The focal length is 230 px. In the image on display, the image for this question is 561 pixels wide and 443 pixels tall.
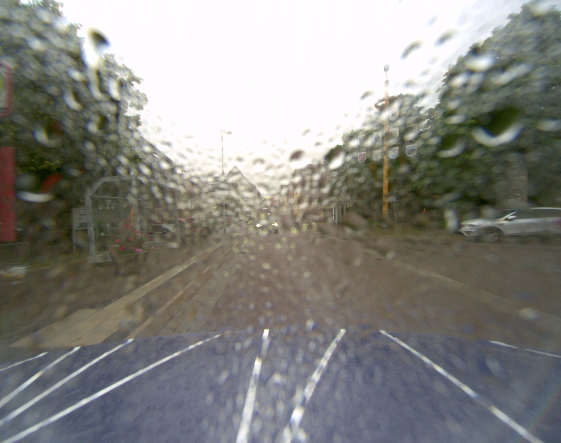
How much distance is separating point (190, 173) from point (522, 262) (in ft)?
177

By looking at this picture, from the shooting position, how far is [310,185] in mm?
38721

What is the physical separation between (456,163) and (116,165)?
18236 mm

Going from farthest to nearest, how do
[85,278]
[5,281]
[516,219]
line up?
[516,219] → [85,278] → [5,281]

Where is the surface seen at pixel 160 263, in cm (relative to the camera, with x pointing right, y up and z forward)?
(-372, -128, 680)

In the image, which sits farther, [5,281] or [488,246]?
[488,246]

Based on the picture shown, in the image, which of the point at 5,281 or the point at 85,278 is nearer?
the point at 5,281

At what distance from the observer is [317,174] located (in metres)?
40.1

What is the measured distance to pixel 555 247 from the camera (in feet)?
32.5

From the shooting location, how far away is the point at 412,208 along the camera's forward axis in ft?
103

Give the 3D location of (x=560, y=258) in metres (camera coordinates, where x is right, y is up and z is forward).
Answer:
(9.01, -1.19, 7.93)

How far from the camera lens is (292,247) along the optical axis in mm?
10524

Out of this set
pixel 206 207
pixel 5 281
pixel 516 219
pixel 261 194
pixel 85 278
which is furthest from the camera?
pixel 261 194

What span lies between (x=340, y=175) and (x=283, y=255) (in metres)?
15.1

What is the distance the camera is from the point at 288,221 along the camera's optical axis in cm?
2691

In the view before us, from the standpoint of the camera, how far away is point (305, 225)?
26.4 meters

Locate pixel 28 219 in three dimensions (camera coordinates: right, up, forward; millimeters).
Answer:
(-11713, 82, 9785)

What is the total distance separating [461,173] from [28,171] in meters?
20.4

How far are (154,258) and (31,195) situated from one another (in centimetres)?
384

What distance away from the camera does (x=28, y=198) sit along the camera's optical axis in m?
6.14

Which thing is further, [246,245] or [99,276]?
[246,245]

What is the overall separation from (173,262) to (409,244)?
10.6 m

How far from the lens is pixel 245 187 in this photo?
129ft
